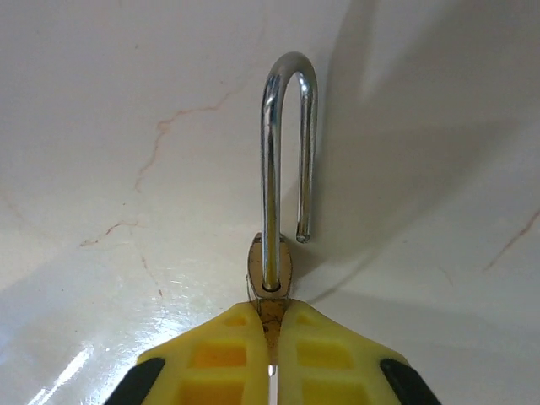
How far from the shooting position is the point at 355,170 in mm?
88

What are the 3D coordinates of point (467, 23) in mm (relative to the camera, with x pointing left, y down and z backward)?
(-40, -36, -66)

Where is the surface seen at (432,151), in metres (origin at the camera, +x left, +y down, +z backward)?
(-0.039, -0.012, -0.079)

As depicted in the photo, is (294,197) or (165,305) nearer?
(294,197)

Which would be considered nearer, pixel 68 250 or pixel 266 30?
pixel 266 30

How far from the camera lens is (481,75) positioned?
0.07 metres

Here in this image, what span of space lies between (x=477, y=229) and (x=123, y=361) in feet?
0.62

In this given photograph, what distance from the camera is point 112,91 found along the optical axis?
0.11 meters

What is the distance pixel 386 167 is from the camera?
0.09 m

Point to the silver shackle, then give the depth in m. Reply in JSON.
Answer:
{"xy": [270, 152], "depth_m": 0.074}

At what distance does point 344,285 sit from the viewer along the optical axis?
0.11m

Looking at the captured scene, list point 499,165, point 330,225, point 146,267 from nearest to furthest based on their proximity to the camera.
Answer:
point 499,165, point 330,225, point 146,267

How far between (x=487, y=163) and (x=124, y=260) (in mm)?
136

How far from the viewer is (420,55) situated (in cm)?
7.1

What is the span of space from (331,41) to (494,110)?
39 millimetres

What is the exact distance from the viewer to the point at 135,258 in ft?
0.46

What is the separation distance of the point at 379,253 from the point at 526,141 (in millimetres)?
45

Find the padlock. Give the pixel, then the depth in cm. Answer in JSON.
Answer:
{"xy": [272, 264], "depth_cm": 8.7}

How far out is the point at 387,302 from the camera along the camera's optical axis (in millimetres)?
103
